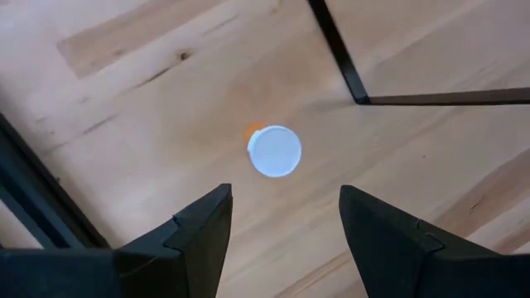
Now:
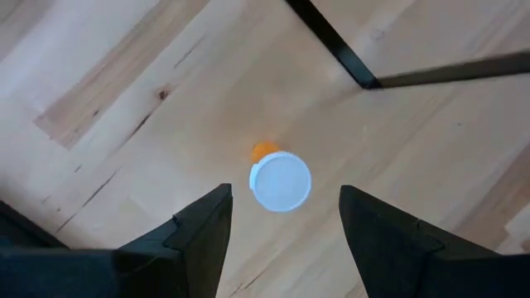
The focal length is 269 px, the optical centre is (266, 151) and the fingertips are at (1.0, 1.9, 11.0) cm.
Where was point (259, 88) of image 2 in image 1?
[269, 77]
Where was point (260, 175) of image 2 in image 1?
[259, 140]
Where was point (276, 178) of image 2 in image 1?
[272, 148]
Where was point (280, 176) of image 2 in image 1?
[276, 147]
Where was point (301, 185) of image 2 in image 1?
[291, 156]
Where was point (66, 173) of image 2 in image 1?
[71, 101]
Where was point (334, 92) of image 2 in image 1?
[331, 99]
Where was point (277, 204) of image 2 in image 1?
[269, 169]
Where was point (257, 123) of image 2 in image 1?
[258, 108]
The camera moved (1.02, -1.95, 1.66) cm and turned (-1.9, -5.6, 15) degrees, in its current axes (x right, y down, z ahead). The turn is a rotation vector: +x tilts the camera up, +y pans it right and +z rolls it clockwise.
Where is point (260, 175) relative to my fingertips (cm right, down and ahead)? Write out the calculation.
Same point in image 1: (259, 140)
Lens distortion: small
Without the rotation = (259, 140) rotated by (1.9, 5.6, -15) degrees = (281, 130)
Parallax in y = 130 - 175 = -45 px
Pixels from centre = 130 - 151 = -21 px
Depth = (focal length · move down - pixels from centre · move ahead) / parallax = (269 · (-1.95) - (-21) · 1.66) / (-45) = (-524.55 - (-34.86)) / (-45) = -489.69 / (-45) = 10.9 cm
Right of the camera = (x - centre x) · depth / focal length = (260 - 266) · 10.9 / 269 = -0.2 cm
Down from the camera = (y - centre y) · depth / focal length = (175 - 151) · 10.9 / 269 = 1.0 cm
Offset = (right, down, depth) - fingertips = (-0.2, 1.0, 10.9) - (1.0, 1.9, 11.0) = (-1.2, -0.9, -0.1) cm
Between the fingers? yes
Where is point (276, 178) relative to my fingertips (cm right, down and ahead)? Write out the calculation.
Same point in image 1: (272, 148)
Lens distortion: small
Without the rotation = (272, 148) rotated by (1.9, 5.6, -15) degrees = (296, 134)
Parallax in y = 134 - 178 = -44 px
Pixels from centre = 134 - 151 = -17 px
Depth = (focal length · move down - pixels from centre · move ahead) / parallax = (269 · (-1.95) - (-17) · 1.66) / (-44) = (-524.55 - (-28.22)) / (-44) = -496.33 / (-44) = 11.3 cm
Right of the camera = (x - centre x) · depth / focal length = (276 - 266) · 11.3 / 269 = 0.4 cm
Down from the camera = (y - centre y) · depth / focal length = (178 - 151) · 11.3 / 269 = 1.1 cm
Offset = (right, down, depth) - fingertips = (0.4, 1.1, 11.3) - (1.0, 1.9, 11.0) = (-0.6, -0.8, 0.3) cm
Between the fingers? maybe
